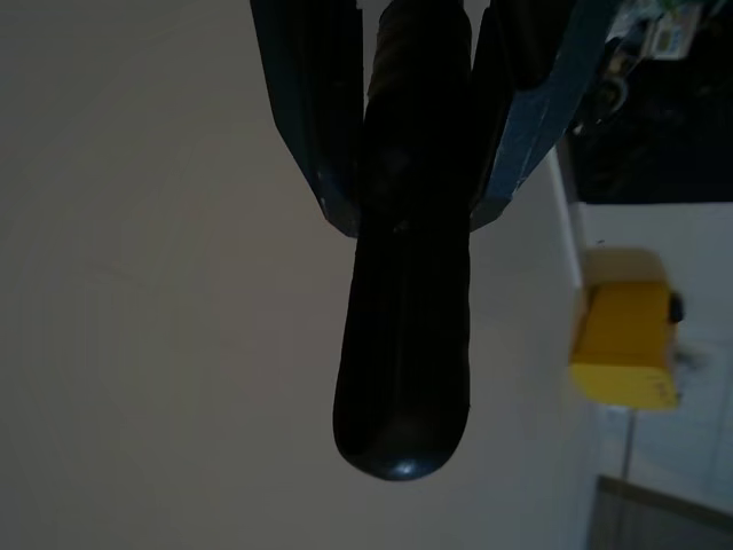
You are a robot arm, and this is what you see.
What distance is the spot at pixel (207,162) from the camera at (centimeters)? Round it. That's 33 cm.
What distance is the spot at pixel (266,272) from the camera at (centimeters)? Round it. That's 38 cm.
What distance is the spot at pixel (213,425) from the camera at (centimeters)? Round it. That's 35 cm.
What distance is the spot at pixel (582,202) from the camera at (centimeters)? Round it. That's 105 cm.
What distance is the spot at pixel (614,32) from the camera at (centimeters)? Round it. That's 74 cm.
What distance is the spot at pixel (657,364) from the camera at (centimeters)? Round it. That's 102 cm.
